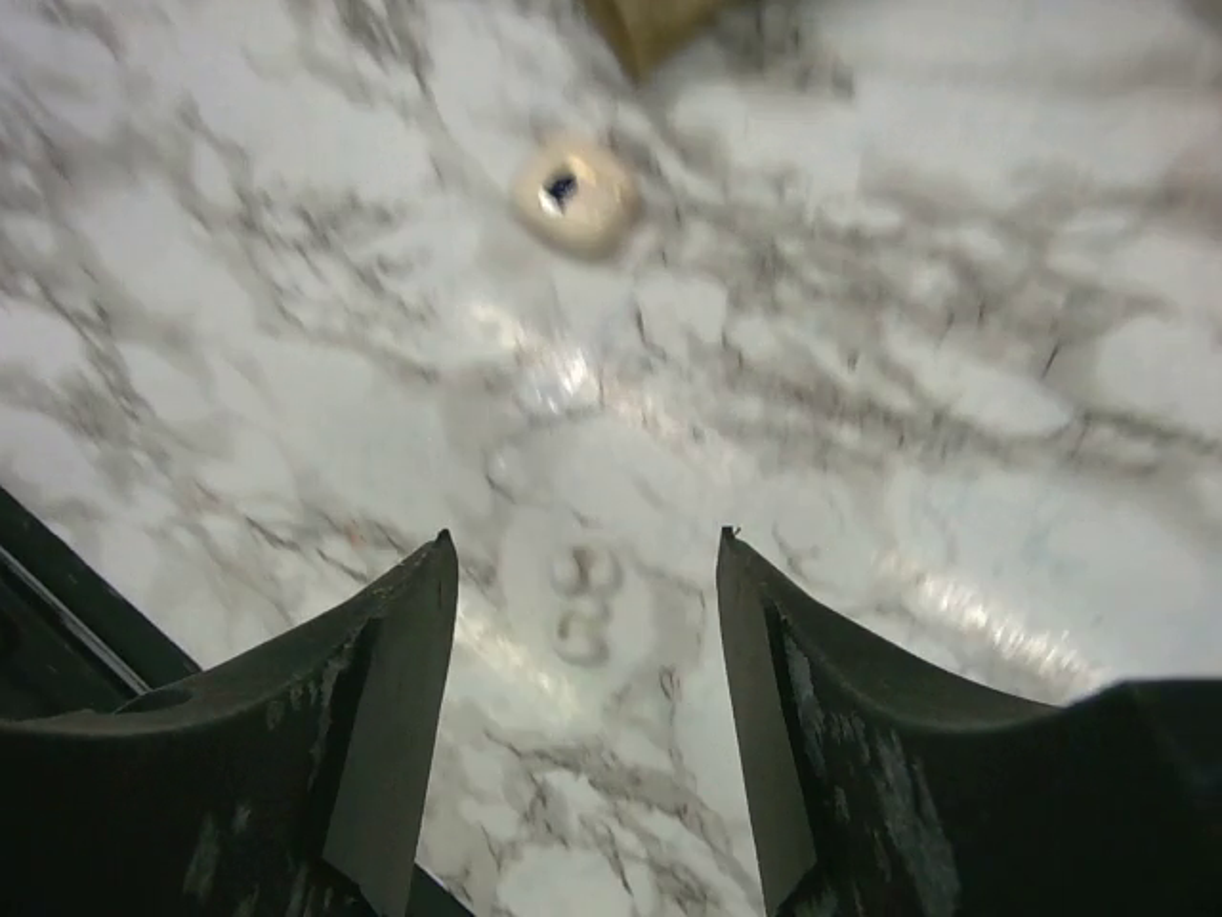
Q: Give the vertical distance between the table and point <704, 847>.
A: 0.0 cm
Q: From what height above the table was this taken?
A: 31.2 cm
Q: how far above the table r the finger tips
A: 16.5 cm
